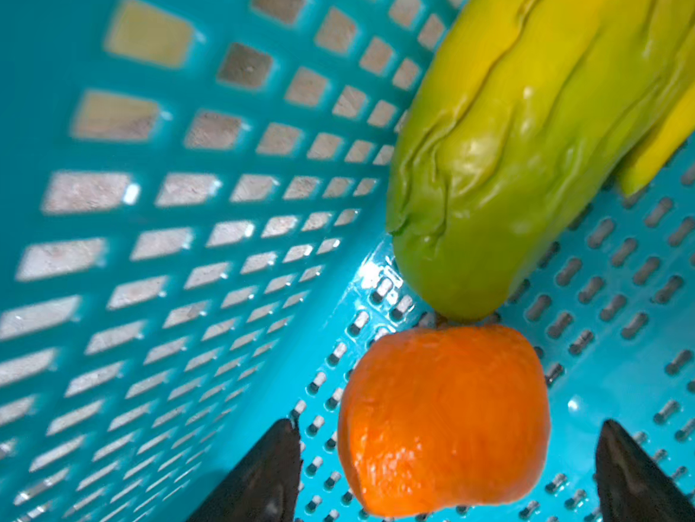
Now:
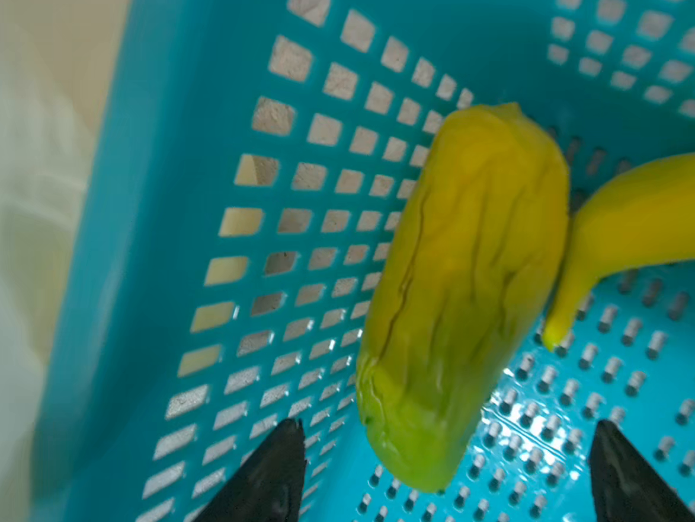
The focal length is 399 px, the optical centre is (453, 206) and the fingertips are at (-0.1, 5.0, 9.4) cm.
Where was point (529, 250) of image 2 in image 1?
out of view
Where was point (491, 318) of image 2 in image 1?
[653, 75]
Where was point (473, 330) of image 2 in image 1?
[622, 91]
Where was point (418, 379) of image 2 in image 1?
[516, 156]
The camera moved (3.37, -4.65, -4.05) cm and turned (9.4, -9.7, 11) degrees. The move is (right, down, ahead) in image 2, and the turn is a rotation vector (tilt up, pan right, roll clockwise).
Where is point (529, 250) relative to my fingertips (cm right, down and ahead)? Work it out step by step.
Match in image 1: out of view, so can't triangulate
Depth ≈ 10.8 cm
Right of the camera = (x − centre x) × depth / focal length = (529 − 453) × 10.8 / 399 = 2.1 cm
Down from the camera = (y − centre y) × depth / focal length = (250 − 206) × 10.8 / 399 = 1.2 cm
Offset = (right, down, depth) − fingertips = (2.1, 1.2, 10.8) − (-0.1, 5.0, 9.4) = (2.2, -3.8, 1.4) cm
Is that point where the fingertips would close? no
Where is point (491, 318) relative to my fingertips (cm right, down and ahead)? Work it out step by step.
Match in image 1: (653, 75)
Lens distortion: small
Corrected for the turn = (653, 75) rotated by (-9.4, 9.7, -11) degrees = (708, 91)
Parallax in y = 91 − 318 = -227 px
Pixels from centre = 91 − 206 = -115 px
Depth = (focal length × move down − pixels from centre × move ahead) / parallax = (399 × (-4.65) − (-115) × (-4.05)) / (-227) = (-1855.35 − 465.75) / (-227) = -2321.1 / (-227) = 10.2 cm
Right of the camera ≈ 1.0 cm
Down from the camera ≈ 2.7 cm
Offset = (right, down, depth) − fingertips = (1.0, 2.7, 10.2) − (-0.1, 5.0, 9.4) = (1.1, -2.3, 0.8) cm
Is that point where the fingertips would close? no
